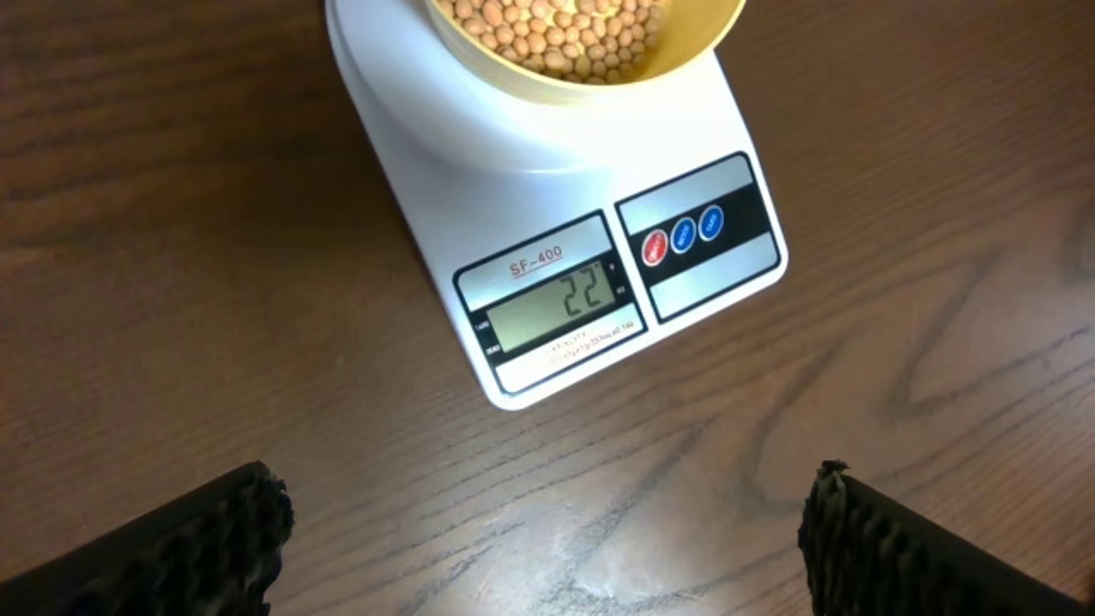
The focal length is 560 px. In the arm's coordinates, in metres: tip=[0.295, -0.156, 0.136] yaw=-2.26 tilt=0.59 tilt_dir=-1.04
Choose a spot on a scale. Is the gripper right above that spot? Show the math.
Scale: pixel (591, 213)
Where the gripper would land: (474, 418)
Offset right in the image ≈ 0.044 m
Offset up in the image ≈ 0.084 m
Image right, in the arm's axes = (cos(yaw), sin(yaw)) = (cos(-2.26), sin(-2.26)) = (-0.636, -0.772)
Image up, in the arm's axes = (-sin(yaw), cos(yaw)) = (0.772, -0.636)
Move = offset right × image right + offset up × image up = 0.044 × (-0.636, -0.772) + 0.084 × (0.772, -0.636) = (0.037, -0.087) m
Target = tip + move = (0.295, -0.156) + (0.037, -0.087) = (0.332, -0.243) m
Distance to move = √(0.037² + (-0.087)²) = 0.095 m
Lined up (within 0.02 m)? 0.095 ≥ 0.02, so no
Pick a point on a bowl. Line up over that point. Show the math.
Bowl: pixel (678, 48)
Where the gripper would land: (474, 418)
Offset right in the image ≈ 0.059 m
Offset up in the image ≈ 0.129 m
Image right, in the arm's axes = (cos(yaw), sin(yaw)) = (cos(-2.26), sin(-2.26)) = (-0.636, -0.772)
Image up, in the arm's axes = (-sin(yaw), cos(yaw)) = (0.772, -0.636)
Move = offset right × image right + offset up × image up = 0.059 × (-0.636, -0.772) + 0.129 × (0.772, -0.636) = (0.062, -0.128) m
Target = tip + move = (0.295, -0.156) + (0.062, -0.128) = (0.357, -0.284) m
Distance to move = √(0.062² + (-0.128)²) = 0.142 m
Lined up before the move (within 0.02 m)? 0.142 ≥ 0.02, so no
